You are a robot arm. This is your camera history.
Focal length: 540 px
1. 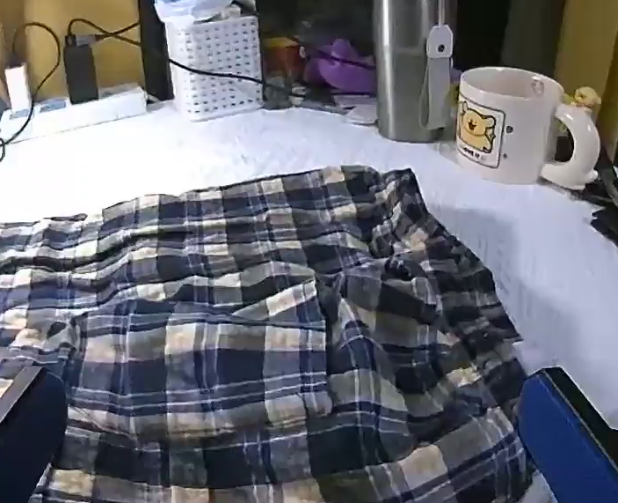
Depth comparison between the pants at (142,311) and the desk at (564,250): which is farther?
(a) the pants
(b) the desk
(b)

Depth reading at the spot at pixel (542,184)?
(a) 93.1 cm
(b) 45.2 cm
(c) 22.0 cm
(b)

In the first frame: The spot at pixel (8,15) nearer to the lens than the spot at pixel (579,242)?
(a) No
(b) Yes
(a)

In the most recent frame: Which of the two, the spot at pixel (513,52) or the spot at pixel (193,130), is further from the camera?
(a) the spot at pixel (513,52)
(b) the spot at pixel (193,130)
(a)

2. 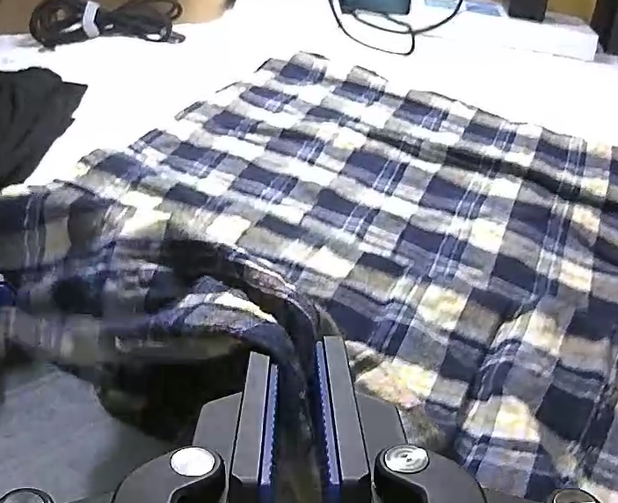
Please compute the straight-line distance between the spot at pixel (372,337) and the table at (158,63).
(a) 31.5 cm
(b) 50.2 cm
(a)

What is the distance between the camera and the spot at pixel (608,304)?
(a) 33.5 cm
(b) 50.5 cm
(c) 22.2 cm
(c)

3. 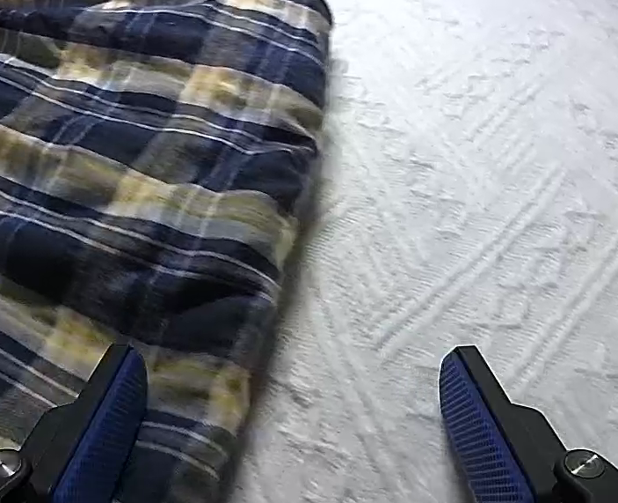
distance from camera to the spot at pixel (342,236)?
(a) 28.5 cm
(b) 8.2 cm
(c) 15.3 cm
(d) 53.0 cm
(c)

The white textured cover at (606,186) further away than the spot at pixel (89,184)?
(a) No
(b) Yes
(b)

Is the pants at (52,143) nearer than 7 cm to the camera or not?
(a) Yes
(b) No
(b)

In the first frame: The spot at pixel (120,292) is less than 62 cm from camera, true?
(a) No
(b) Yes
(b)

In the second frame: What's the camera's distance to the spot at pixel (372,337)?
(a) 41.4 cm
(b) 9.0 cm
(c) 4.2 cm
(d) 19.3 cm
(d)

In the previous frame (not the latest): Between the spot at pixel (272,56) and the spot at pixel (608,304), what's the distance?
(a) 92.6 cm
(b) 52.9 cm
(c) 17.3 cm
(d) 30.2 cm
(d)

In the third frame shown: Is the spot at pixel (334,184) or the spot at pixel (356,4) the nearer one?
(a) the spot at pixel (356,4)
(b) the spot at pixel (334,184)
(b)

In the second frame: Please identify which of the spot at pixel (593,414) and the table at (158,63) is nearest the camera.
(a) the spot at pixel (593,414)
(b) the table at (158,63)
(a)

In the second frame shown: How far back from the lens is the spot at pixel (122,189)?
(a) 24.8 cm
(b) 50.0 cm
(a)

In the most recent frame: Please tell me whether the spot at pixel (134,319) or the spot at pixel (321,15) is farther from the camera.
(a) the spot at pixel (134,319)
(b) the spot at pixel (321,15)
(b)

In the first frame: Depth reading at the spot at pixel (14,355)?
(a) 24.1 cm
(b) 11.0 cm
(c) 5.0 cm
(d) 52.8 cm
(a)

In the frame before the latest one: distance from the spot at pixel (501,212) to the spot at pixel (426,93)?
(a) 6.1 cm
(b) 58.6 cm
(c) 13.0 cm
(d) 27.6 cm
(c)

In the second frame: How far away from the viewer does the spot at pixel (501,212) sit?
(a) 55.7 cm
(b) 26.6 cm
(b)

